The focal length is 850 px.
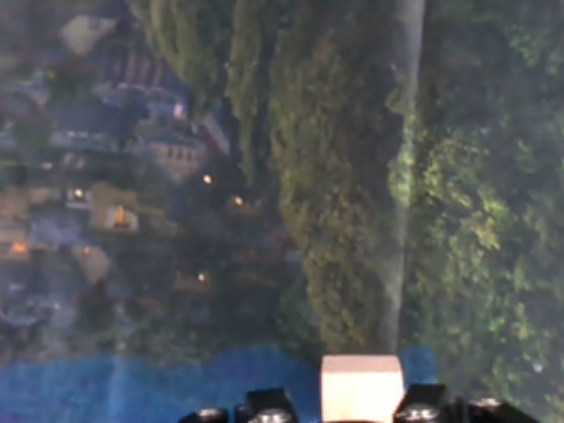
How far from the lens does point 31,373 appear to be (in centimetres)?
34.3

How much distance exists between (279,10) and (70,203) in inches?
4.38

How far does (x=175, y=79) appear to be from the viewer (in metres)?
0.34

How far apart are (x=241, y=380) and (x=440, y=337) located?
0.263 feet

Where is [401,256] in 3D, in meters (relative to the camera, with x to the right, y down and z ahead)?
(0.047, 0.018, 0.332)

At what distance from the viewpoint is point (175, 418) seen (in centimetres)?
34.0

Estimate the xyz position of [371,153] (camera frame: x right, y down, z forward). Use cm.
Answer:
(3.5, -2.3, 33.1)

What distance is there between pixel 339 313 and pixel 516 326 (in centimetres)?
7.0

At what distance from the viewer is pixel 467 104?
328mm

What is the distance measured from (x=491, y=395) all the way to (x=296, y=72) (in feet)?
0.49

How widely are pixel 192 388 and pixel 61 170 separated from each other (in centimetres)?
9.9

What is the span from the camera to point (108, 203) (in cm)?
33.9

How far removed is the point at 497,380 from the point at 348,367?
62 mm

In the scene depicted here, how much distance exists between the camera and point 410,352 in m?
0.33

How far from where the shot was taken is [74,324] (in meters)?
0.34

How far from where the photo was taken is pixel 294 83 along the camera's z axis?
333 mm

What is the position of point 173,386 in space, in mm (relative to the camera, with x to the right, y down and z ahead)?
(-42, 68, 340)

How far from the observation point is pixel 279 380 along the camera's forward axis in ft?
1.10
